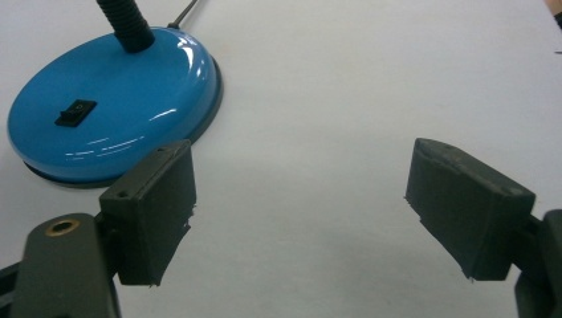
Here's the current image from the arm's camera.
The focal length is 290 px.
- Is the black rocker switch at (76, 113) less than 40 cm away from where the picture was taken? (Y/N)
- Y
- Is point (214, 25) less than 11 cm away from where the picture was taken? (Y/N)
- N
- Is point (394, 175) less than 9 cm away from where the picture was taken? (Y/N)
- N
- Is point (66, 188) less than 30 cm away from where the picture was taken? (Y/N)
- Y
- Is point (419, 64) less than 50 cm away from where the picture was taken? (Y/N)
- Y
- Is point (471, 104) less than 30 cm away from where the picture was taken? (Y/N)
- Y
